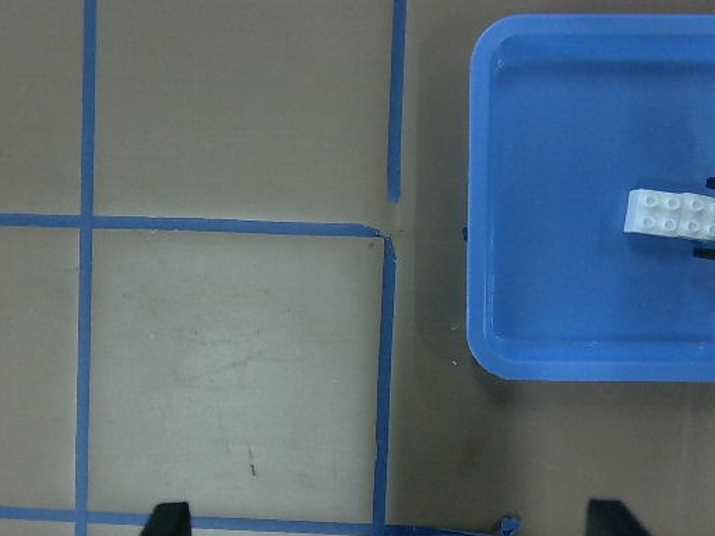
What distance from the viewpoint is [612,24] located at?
47.2 centimetres

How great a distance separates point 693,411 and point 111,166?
0.498 meters

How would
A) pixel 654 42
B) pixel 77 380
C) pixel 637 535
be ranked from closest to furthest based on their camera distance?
pixel 637 535
pixel 654 42
pixel 77 380

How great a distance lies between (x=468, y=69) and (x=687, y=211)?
0.196 m

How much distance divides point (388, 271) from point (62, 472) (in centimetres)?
31.1

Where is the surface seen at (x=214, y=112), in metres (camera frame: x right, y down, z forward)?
(-0.112, -0.122, 0.507)

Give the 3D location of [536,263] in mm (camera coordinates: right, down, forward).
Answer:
(140, -4, 509)

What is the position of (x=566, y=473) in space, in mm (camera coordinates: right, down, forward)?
(166, 164, 517)

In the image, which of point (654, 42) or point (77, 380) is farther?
point (77, 380)

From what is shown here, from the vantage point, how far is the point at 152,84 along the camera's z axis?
0.506 m

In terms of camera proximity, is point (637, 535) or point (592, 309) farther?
point (592, 309)

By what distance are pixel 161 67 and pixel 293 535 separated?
38.7 centimetres

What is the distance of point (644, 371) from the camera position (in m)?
0.482

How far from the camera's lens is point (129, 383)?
0.515 metres

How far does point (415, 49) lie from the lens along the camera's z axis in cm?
50.5

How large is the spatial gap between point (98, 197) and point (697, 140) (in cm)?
46.9

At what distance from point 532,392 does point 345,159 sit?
0.774 ft

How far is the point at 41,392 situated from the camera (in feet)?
1.692

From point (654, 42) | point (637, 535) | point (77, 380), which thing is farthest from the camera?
point (77, 380)

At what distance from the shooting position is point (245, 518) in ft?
1.706

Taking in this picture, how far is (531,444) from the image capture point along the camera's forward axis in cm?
51.7

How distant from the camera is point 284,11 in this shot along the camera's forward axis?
50.4 cm

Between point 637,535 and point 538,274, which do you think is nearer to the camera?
point 637,535
